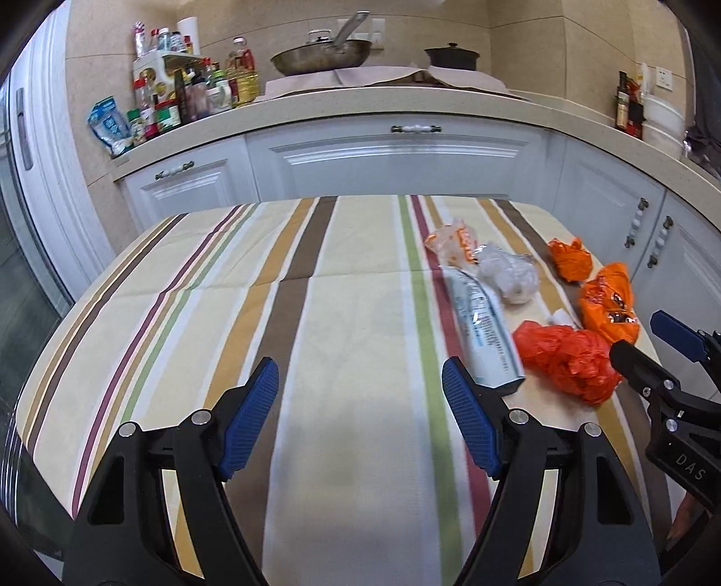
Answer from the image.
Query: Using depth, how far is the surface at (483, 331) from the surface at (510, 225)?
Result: A string stretched from the surface at (483, 331) to the surface at (510, 225) would measure 23.5 cm.
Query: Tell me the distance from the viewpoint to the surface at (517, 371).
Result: The distance from the camera to the surface at (517, 371) is 14.4 cm.
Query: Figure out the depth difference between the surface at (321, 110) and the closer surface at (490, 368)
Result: The extra depth of the surface at (321, 110) over the surface at (490, 368) is 34.2 cm.
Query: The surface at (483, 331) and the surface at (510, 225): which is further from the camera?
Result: As for the surface at (483, 331) and the surface at (510, 225), the farther away is the surface at (510, 225).
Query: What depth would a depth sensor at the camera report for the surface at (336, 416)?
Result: Relative to the camera, the surface at (336, 416) sits at a depth of 16.4 cm.
